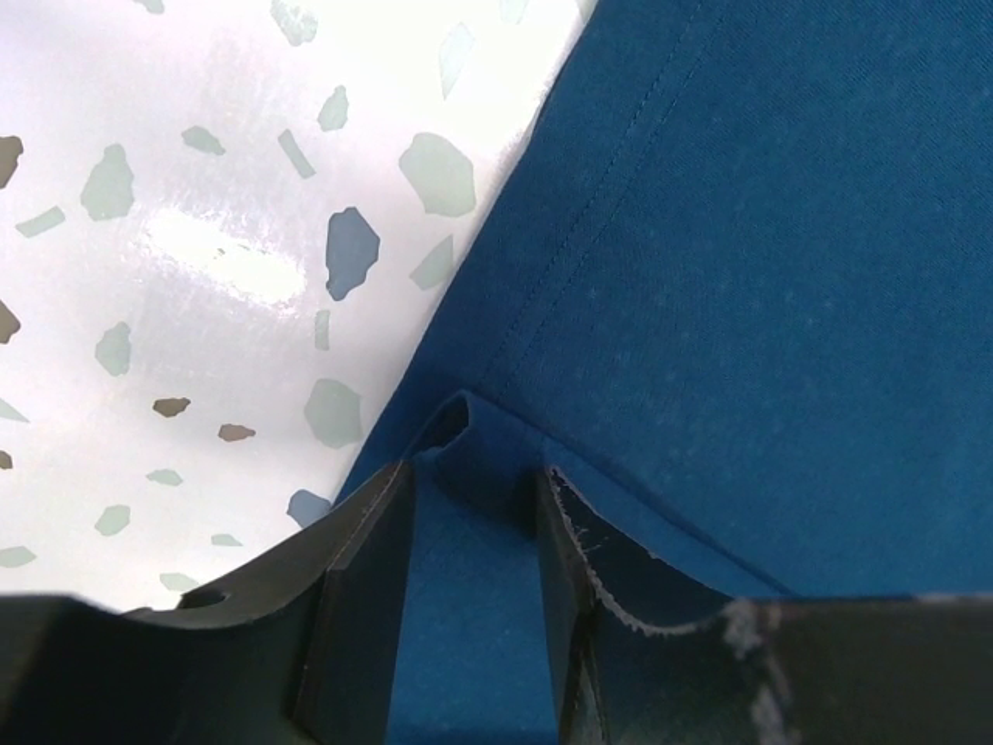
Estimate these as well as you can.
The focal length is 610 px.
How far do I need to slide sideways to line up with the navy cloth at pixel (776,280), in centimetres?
Close to 7.9 centimetres to the right.
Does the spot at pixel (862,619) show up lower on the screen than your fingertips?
Yes.
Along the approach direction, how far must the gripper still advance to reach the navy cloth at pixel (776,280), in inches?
1.7 inches along the approach axis.
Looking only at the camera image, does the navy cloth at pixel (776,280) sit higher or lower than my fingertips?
The navy cloth at pixel (776,280) is higher in the camera image.
